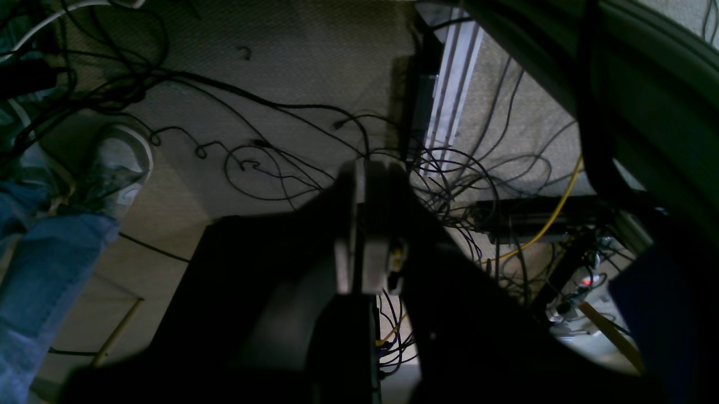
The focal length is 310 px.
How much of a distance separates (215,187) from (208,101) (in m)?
0.227

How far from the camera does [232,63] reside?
1.816ft

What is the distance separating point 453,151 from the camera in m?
0.677

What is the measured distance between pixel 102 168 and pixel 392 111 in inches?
24.74

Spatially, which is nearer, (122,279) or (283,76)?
(283,76)

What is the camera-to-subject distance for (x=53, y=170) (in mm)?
668

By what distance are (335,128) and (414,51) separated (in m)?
0.214

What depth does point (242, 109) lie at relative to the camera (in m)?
0.615

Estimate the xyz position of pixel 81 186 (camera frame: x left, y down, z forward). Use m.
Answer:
(0.628, -0.043, 0.665)

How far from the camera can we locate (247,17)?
0.502 meters

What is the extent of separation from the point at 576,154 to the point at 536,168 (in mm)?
83

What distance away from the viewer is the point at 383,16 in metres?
0.492

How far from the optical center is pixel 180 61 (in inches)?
21.89

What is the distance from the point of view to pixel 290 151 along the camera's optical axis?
68.1 cm

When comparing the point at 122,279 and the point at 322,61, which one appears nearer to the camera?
the point at 322,61

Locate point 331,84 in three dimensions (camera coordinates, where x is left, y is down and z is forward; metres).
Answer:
(0.063, -0.227, 0.573)

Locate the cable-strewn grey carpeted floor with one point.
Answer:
(315,68)
